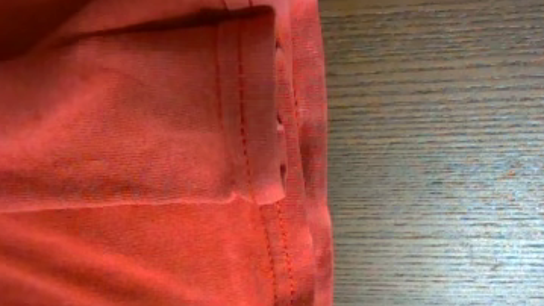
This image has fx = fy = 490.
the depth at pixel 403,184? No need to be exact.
It's roughly 15 cm from the lens.
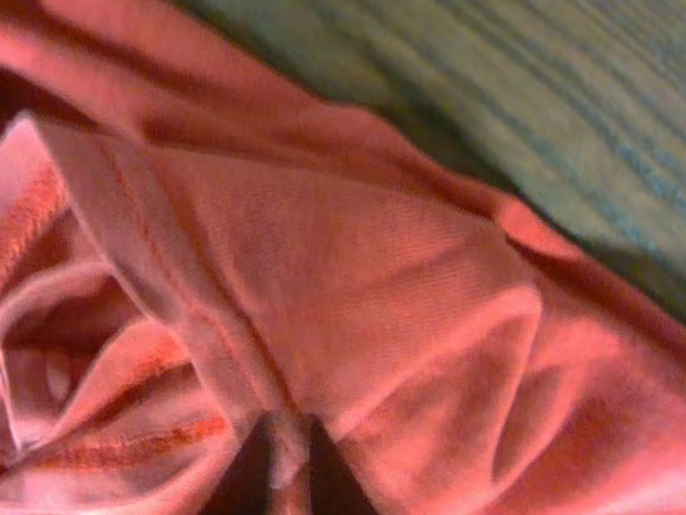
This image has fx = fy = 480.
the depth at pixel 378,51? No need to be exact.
It's roughly 11 cm from the lens.
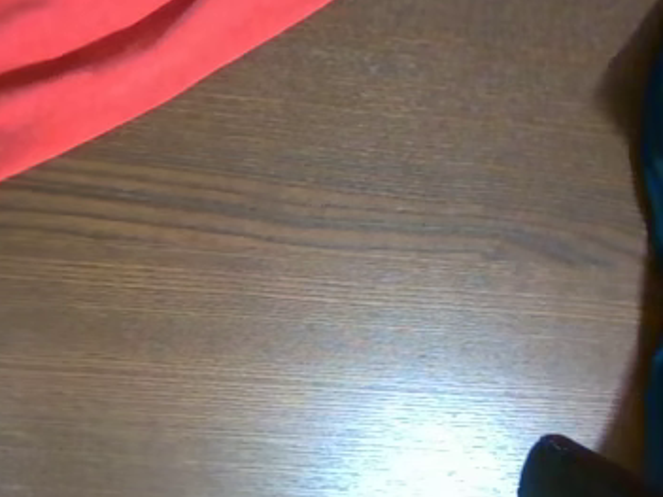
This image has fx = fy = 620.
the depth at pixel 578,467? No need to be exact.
It's roughly 9 cm from the lens.
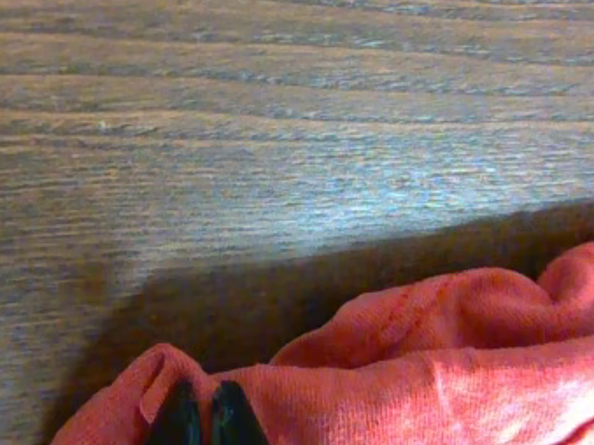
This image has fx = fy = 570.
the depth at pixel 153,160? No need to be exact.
It's roughly 10 cm from the lens.
